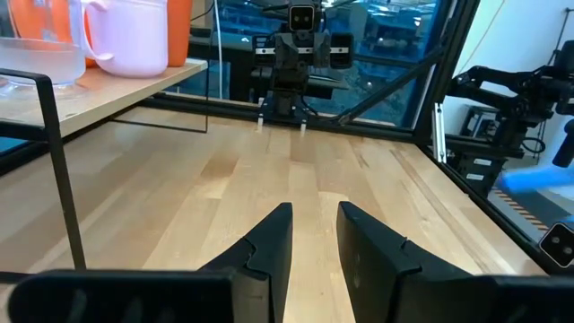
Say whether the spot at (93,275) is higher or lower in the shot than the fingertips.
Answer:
lower
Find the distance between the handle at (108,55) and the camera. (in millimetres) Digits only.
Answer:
331
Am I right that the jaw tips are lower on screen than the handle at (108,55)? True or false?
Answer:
true
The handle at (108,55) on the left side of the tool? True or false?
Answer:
true
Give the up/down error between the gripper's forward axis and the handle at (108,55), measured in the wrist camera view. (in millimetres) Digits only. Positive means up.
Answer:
+61
